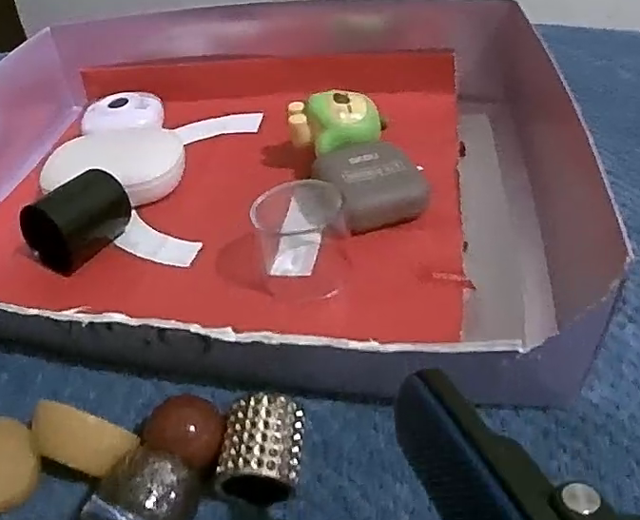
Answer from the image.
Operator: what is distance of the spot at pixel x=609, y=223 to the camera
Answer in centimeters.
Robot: 16.3 centimeters.
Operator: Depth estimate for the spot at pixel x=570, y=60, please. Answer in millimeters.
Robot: 396 millimeters, roughly.
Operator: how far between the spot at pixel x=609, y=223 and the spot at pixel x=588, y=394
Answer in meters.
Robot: Straight line: 0.067 meters.
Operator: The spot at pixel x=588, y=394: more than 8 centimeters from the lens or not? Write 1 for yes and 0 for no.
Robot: 1
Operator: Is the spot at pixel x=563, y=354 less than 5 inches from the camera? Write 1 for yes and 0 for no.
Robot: 0
